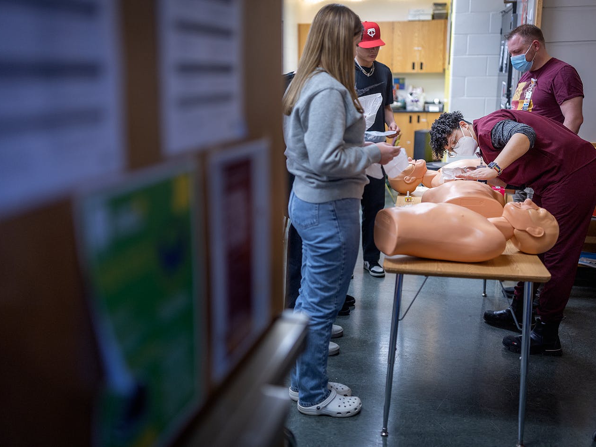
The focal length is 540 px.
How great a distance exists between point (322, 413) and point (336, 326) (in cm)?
78

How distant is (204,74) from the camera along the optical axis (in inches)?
22.2

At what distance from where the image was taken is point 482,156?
8.69 feet

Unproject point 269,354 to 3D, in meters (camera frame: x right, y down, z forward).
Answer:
(-0.04, 0.18, 0.74)

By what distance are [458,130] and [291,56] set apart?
6706 millimetres

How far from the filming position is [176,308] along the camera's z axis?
535mm

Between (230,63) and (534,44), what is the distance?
118 inches

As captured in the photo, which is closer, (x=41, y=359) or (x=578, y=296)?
(x=41, y=359)

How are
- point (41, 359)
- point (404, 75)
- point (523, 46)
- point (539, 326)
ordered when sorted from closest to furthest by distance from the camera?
point (41, 359) → point (539, 326) → point (523, 46) → point (404, 75)

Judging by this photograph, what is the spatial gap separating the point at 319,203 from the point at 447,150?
1.29m

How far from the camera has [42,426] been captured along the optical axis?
398 millimetres

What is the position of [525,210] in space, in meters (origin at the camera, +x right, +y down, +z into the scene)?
(0.80, -0.04, 1.92)

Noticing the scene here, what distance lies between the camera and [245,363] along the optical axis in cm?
70

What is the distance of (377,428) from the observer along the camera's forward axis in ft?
6.70

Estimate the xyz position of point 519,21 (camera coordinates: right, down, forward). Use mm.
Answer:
(1983, -1811, 4907)

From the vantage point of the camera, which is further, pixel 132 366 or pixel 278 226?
pixel 278 226

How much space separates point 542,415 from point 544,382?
0.90 feet

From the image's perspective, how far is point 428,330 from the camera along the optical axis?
2909 millimetres

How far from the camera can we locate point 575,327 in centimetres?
293

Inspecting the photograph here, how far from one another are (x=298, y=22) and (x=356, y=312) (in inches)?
283

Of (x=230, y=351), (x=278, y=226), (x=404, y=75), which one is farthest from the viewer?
(x=404, y=75)

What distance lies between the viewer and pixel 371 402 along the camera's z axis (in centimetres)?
222
